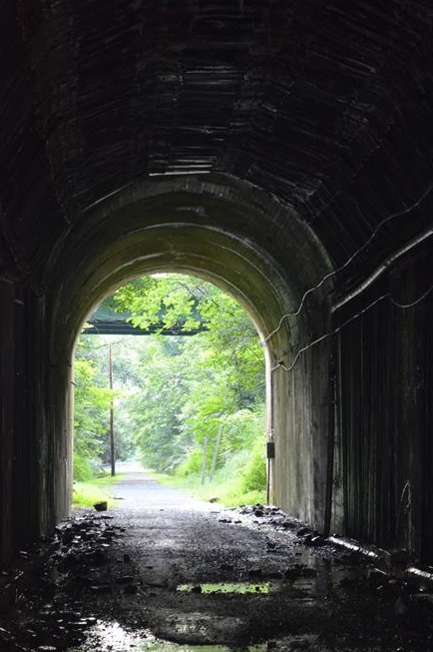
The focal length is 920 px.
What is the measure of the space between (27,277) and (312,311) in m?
4.49

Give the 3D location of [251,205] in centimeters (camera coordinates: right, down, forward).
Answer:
(45, -154, 1170)

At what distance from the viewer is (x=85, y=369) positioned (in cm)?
2483

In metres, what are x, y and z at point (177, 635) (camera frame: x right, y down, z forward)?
(-0.24, 1.88, 5.59)

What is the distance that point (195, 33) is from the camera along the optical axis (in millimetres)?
6768

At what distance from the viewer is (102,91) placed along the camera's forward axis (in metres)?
7.16

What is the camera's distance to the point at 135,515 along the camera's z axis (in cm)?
1554

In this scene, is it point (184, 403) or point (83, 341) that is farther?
point (184, 403)

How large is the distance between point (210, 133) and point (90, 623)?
503cm

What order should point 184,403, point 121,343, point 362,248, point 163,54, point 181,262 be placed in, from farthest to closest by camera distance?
point 121,343
point 184,403
point 181,262
point 362,248
point 163,54

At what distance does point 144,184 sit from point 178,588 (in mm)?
5529

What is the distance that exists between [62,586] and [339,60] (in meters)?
4.67

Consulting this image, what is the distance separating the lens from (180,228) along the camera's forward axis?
1395 cm

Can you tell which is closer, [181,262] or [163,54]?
[163,54]

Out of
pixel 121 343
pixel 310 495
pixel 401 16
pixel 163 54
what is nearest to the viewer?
pixel 401 16

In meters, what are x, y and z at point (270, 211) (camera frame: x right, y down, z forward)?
(0.68, -1.44, 11.55)

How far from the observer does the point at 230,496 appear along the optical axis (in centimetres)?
2209

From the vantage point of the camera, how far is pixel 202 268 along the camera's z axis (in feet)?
56.3

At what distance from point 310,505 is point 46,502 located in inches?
140

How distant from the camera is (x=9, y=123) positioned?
6.37 metres

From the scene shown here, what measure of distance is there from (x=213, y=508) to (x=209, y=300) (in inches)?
287

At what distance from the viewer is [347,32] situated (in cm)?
644

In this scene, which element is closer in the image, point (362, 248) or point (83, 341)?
point (362, 248)
